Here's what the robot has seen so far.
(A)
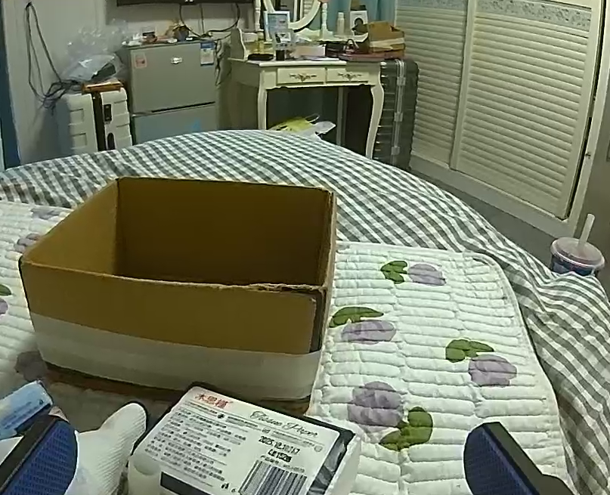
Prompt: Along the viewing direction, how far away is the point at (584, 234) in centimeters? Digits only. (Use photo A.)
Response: 66.1

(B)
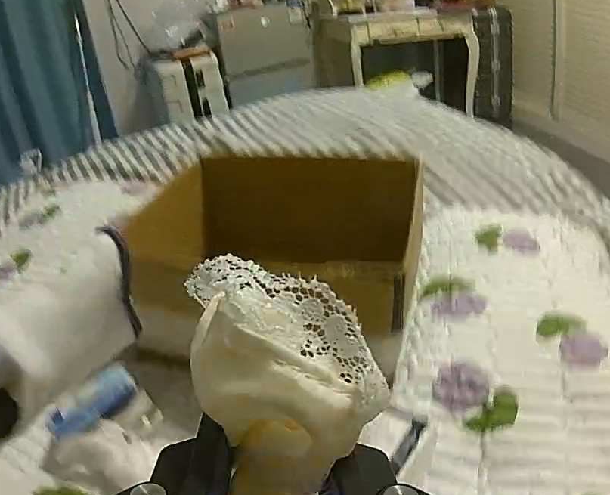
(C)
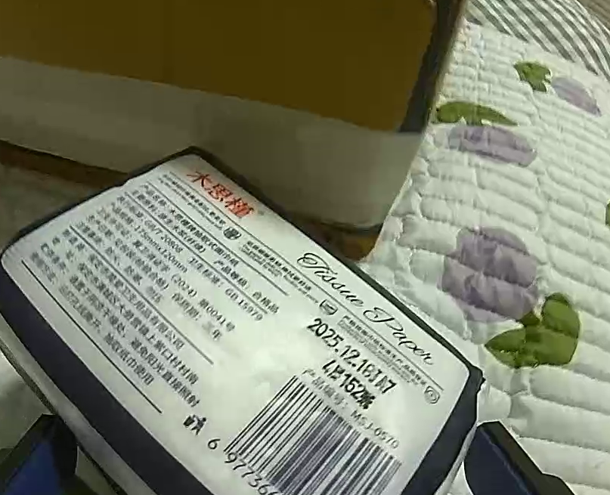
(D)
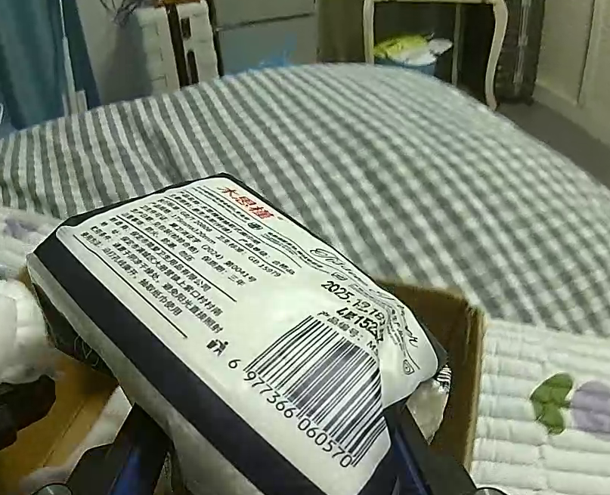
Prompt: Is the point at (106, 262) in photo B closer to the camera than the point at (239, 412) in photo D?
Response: No

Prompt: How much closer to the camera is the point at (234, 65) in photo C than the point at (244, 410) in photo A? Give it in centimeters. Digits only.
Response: 13.5

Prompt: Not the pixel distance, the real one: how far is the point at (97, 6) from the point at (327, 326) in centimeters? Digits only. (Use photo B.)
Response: 234.1

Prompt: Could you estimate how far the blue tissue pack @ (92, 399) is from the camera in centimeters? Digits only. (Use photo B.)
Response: 28.5

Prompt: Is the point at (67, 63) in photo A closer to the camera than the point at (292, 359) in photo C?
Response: No

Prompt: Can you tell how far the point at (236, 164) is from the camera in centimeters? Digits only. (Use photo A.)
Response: 73.5

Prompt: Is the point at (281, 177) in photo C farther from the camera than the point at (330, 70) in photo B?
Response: No

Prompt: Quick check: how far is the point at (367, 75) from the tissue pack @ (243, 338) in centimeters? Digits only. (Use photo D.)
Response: 58.9

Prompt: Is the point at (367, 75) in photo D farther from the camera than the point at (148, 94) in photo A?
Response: No

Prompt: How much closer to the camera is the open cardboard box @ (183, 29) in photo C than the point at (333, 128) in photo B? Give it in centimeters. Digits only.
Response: 59.5

